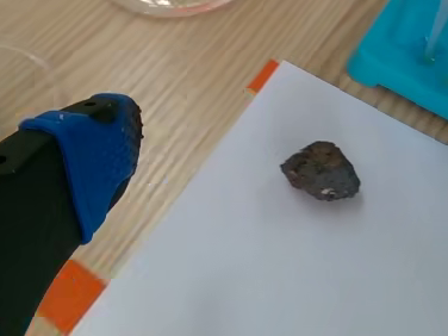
Query: Tell me how wide the small dark stone is. [millimetres] Return JSON.
Result: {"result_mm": 21}
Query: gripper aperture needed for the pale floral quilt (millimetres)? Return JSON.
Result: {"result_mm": null}
